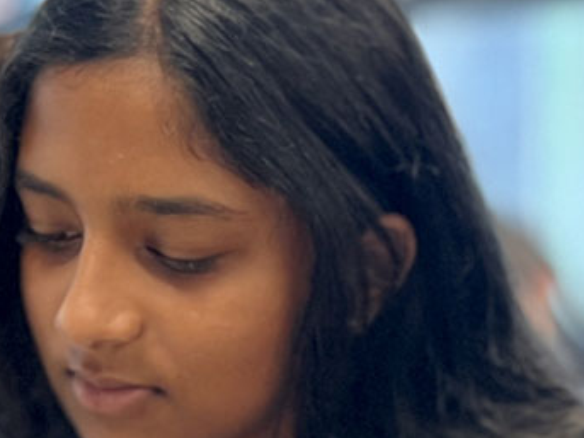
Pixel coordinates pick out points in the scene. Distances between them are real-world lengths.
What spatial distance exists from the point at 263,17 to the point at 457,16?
340 centimetres

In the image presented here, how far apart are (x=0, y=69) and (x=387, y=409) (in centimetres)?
29

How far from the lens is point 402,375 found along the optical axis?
1194mm

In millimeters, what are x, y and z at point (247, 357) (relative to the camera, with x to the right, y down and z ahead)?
(-23, 74, 1145)

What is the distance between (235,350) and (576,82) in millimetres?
3334

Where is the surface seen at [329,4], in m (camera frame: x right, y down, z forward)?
(0.02, -0.11, 1.14)

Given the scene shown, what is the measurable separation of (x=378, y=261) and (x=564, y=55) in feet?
10.8

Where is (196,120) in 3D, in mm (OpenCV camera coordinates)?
(-48, -51, 1099)

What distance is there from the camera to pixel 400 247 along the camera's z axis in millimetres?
1174

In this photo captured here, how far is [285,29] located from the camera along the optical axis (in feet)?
3.68

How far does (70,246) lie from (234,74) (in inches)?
5.4

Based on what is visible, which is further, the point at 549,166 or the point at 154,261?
the point at 549,166

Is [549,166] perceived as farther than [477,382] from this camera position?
Yes

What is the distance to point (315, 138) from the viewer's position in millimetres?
1115

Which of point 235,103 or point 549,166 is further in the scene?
point 549,166

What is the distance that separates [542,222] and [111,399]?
3341 mm

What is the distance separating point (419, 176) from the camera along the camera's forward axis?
1170 millimetres

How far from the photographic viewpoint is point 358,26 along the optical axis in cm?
114

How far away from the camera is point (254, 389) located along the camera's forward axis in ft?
3.82

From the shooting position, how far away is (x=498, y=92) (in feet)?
14.6

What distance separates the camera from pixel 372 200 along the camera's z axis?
114cm
